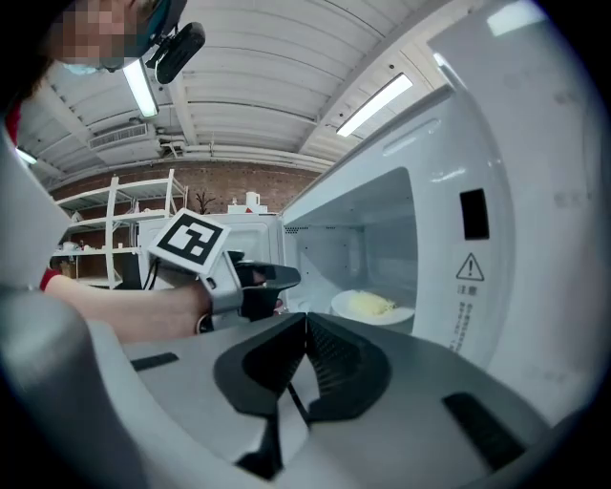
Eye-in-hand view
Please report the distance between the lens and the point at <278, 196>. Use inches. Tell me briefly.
The point at <278, 196> is at a depth of 100.0 inches.
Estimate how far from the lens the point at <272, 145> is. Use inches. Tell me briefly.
The distance between the lens and the point at <272, 145> is 93.5 inches.
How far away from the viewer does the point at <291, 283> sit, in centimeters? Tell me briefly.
From where the picture was taken, the point at <291, 283> is about 20.3 centimeters away.
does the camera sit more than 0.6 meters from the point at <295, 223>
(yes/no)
No
